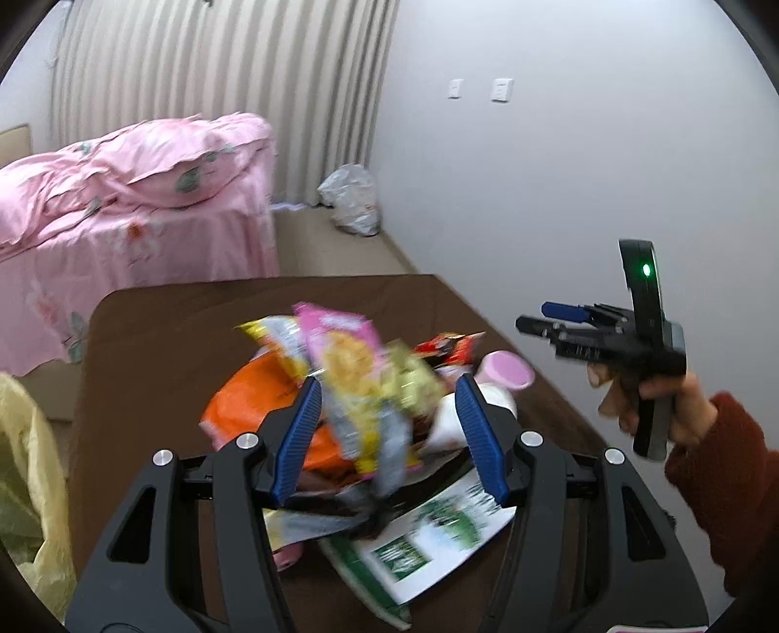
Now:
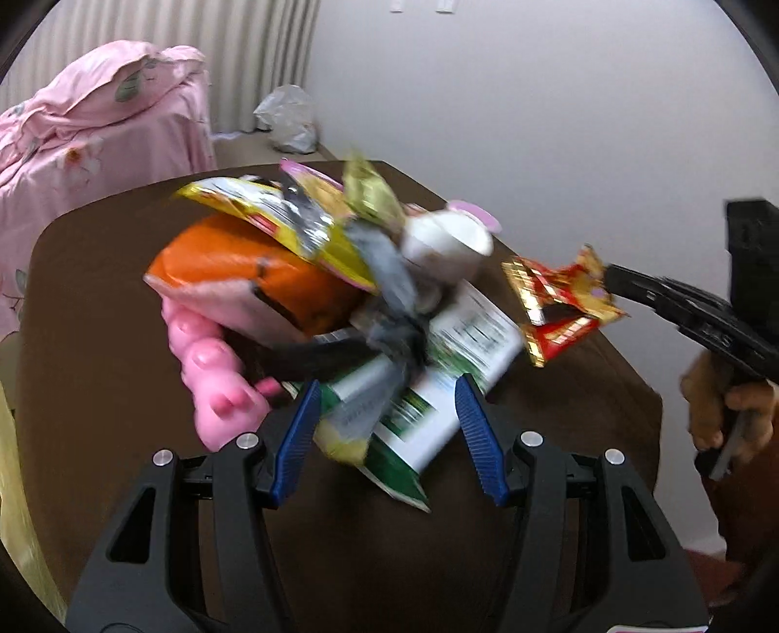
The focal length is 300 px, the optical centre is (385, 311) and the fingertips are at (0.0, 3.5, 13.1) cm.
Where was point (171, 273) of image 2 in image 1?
[223, 417]
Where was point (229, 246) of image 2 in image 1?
[276, 401]
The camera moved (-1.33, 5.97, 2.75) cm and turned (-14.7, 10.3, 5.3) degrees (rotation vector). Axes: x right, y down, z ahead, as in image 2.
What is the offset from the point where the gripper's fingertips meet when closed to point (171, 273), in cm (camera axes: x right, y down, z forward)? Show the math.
In image 1: (223, 417)
Lens distortion: too large to triangulate
Depth by eye ≈ 12.8 cm
Right of the camera ≈ -11.3 cm
Down from the camera ≈ -2.0 cm
Offset = (right, down, depth) − fingertips = (-11.3, -2.0, 12.8) − (0.0, 3.5, 13.1) = (-11.3, -5.5, -0.3) cm
Would the fingertips close on that exact spot? no
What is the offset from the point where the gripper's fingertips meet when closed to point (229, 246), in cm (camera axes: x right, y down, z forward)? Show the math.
In image 1: (276, 401)
Lens distortion: too large to triangulate
Depth by eye ≈ 14.7 cm
Right of the camera ≈ -8.7 cm
Down from the camera ≈ -3.6 cm
Offset = (right, down, depth) − fingertips = (-8.7, -3.6, 14.7) − (0.0, 3.5, 13.1) = (-8.7, -7.1, 1.6) cm
Would the fingertips close on that exact spot? no
